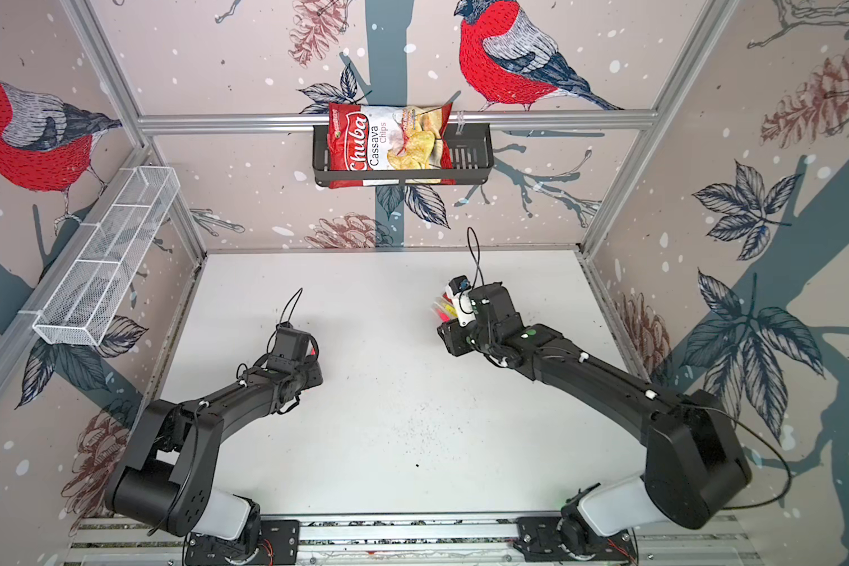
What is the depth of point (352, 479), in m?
0.821
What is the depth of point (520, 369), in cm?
62.8
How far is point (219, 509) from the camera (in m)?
0.565
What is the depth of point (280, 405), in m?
0.681
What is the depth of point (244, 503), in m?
0.643
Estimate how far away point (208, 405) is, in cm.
51.4
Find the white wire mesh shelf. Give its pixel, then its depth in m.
(137, 208), 0.892 m
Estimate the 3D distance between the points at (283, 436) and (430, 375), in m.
0.361
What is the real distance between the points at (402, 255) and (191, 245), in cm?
63.8
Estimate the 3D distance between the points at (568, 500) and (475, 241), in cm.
47.0
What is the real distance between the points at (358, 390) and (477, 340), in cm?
33.7
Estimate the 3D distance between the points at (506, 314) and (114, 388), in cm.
83.0
